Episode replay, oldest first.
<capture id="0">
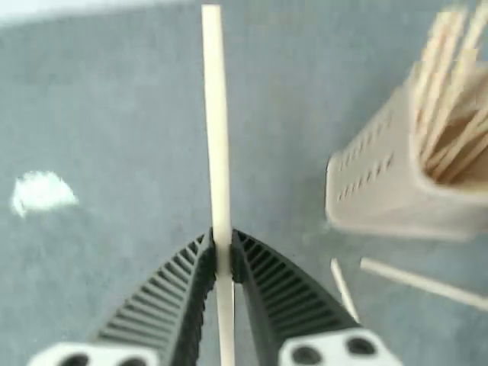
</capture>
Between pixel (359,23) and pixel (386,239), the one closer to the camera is pixel (386,239).
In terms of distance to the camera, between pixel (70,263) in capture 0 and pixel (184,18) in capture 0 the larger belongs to pixel (184,18) in capture 0.
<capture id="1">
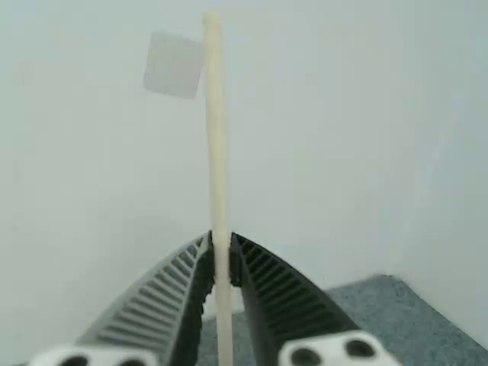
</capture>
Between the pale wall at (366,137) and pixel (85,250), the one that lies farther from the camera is the pale wall at (366,137).
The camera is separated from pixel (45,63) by 11.5 inches.
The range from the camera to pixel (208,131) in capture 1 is 15.5 inches.
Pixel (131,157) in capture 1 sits 14.3 inches from the camera.
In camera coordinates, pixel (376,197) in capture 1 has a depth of 23.6 inches.
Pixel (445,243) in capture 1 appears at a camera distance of 24.9 inches.
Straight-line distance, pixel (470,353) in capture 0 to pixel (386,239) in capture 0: 4.8 inches.
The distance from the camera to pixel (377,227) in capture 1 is 25.2 inches.
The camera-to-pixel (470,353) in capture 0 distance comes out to 12.0 inches.
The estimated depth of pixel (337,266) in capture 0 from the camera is 12.5 inches.
